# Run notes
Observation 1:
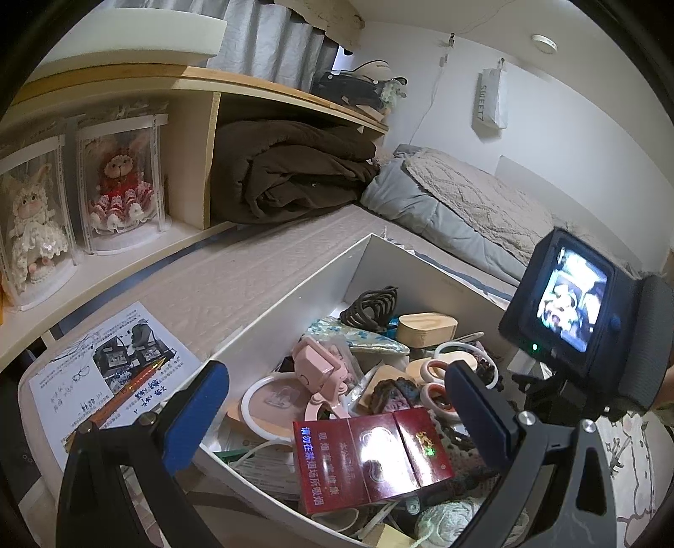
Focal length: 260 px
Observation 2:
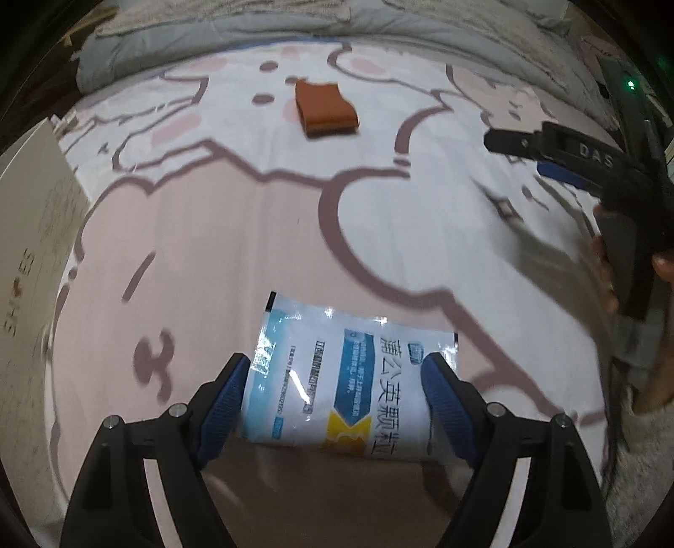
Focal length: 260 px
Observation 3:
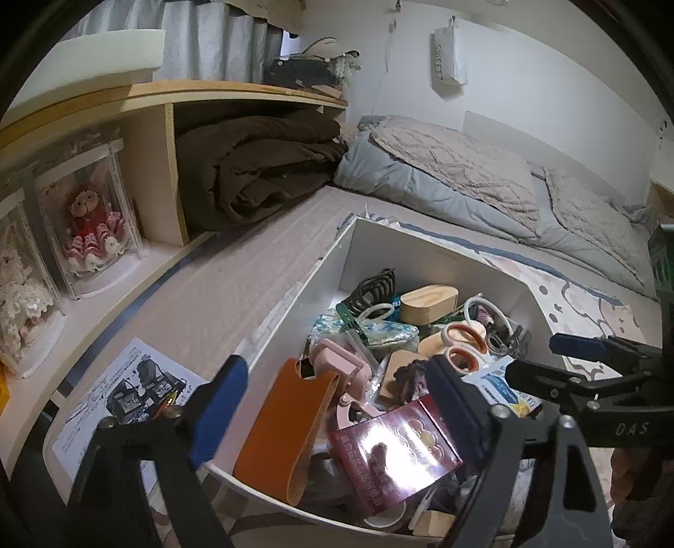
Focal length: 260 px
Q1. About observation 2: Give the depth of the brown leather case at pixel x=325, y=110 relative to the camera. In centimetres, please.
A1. Looks like 16.8cm.

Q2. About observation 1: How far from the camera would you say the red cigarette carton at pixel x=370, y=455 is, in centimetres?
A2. 12.0cm or so.

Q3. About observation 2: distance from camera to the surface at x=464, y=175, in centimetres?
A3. Looks like 17.5cm.

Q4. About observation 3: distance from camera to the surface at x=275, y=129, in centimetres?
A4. Maybe 42.2cm.

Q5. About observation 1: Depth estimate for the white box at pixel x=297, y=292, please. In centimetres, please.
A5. Its depth is about 19.0cm.

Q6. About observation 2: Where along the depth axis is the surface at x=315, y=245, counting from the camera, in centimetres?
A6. I'd estimate 13.8cm.

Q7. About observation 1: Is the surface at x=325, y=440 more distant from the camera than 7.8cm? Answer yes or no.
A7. yes

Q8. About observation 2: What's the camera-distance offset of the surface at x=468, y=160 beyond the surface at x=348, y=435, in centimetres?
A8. About 8.9cm.

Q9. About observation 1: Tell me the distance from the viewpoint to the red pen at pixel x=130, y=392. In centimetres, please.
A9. About 18.0cm.

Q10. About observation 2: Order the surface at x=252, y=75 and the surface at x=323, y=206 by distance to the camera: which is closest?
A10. It's the surface at x=323, y=206.

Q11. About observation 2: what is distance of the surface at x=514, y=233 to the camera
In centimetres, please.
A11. About 15.6cm from the camera.

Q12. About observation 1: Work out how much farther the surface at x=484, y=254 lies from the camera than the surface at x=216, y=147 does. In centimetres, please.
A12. 37.9cm more distance.

